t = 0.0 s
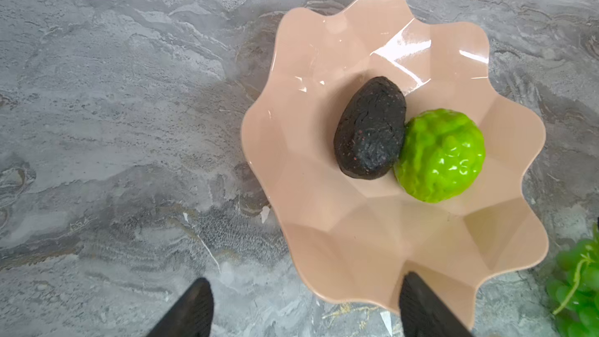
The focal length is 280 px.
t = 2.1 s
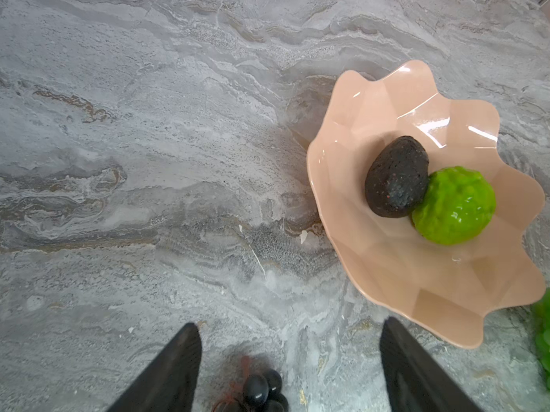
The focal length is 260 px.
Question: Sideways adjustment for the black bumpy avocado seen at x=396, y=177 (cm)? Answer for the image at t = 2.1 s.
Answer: right by 10.1 centimetres

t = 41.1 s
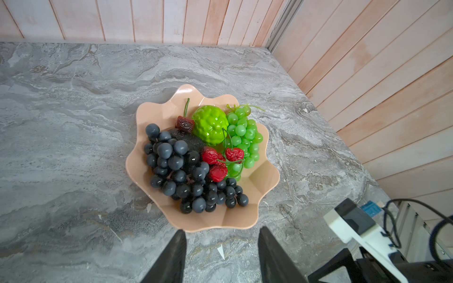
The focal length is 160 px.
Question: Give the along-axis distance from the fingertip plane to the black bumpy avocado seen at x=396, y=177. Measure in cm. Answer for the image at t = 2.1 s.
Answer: 15.7 centimetres

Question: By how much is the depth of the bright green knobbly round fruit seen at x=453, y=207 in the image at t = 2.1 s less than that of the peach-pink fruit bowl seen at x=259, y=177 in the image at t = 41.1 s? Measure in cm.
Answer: 5.5 centimetres

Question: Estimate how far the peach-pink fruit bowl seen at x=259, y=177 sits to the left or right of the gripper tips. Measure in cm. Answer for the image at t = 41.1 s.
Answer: right by 7.2 centimetres

